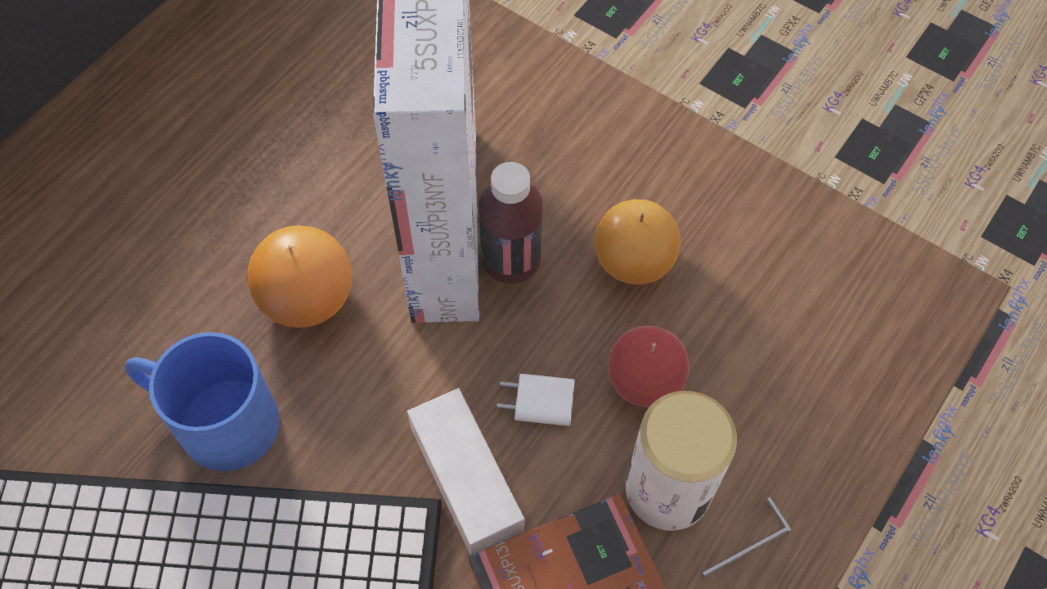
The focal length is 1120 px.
Depth-wise, of the mug located at column 210, row 396 and the can located at column 680, row 459, the nearer is the can.
The hex key located at column 755, row 545 sits 84.1 cm from the camera.
In camera coordinates, the block located at column 465, row 472 has a depth of 83.1 cm.
